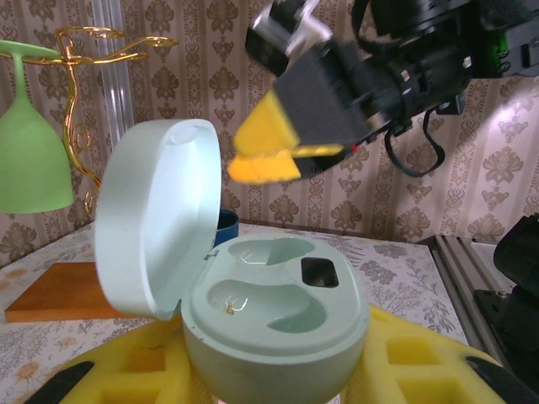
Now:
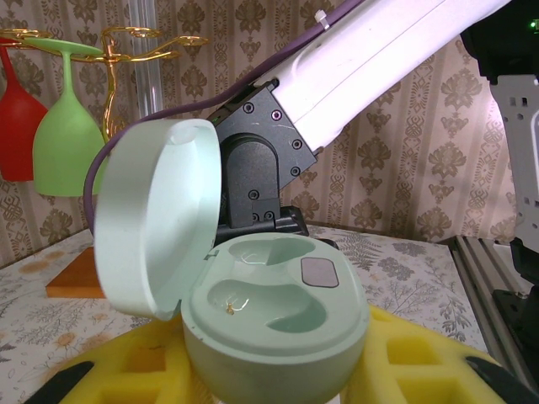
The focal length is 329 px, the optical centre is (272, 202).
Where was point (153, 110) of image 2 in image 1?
[122, 114]
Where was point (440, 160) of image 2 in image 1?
[418, 160]
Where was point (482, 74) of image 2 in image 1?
moved
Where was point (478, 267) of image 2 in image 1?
[458, 266]
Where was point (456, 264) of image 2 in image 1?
[437, 265]
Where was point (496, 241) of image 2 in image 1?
[473, 240]
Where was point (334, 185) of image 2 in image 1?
[313, 188]
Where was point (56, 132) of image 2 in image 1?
[8, 143]
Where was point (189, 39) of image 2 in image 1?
[156, 39]
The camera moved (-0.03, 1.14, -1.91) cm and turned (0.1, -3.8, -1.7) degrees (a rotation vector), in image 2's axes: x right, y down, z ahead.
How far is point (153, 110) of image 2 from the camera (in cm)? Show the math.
Same point in image 1: (122, 114)
Lens distortion: small
Corrected for the turn = (122, 114) rotated by (-0.1, 3.8, 1.7) degrees = (150, 113)
Parallax in x = 150 − 153 = -3 px, too small to triangulate
Depth by eye ≈ 80.3 cm
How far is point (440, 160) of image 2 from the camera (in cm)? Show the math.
Same point in image 1: (418, 160)
Lens distortion: small
Corrected for the turn = (418, 160) rotated by (-0.1, 3.8, 1.7) degrees = (446, 164)
Parallax in x = 446 − 440 = 6 px, too small to triangulate
Depth by eye ≈ 65.2 cm
